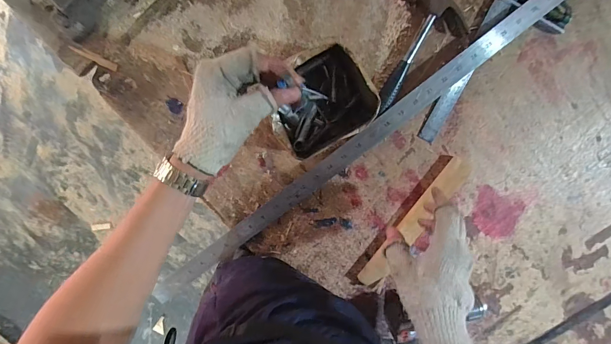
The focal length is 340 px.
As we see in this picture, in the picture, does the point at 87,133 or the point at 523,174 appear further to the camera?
the point at 87,133

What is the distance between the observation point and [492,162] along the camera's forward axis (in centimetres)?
50.7

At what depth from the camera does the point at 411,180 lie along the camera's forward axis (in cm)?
50.5

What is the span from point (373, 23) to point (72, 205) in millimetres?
1215

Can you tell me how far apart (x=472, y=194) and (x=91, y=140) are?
1.194 metres

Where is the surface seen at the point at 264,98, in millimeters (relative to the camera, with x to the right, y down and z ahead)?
(-40, -73, 333)

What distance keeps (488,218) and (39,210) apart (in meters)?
1.389

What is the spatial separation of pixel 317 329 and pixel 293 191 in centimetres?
19.0

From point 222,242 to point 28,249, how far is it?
1112 millimetres

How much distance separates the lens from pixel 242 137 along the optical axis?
34.1cm

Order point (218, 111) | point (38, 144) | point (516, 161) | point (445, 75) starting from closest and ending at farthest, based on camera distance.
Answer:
1. point (218, 111)
2. point (445, 75)
3. point (516, 161)
4. point (38, 144)

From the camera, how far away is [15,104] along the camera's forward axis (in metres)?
1.094

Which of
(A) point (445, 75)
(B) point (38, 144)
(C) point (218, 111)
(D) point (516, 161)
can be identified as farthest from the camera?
(B) point (38, 144)

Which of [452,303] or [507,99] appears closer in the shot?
[452,303]

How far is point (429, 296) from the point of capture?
33.9cm

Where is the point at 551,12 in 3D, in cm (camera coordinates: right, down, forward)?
(33.7, -21.8, 46.2)

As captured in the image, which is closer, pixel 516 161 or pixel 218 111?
pixel 218 111

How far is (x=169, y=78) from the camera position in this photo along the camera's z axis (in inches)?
18.08

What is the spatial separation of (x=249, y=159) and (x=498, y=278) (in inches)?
17.13

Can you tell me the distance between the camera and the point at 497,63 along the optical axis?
47.7 cm

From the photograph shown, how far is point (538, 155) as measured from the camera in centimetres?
50.7

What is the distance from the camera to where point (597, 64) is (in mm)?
484

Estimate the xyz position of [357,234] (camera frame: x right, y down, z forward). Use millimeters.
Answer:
(79, 97, 518)
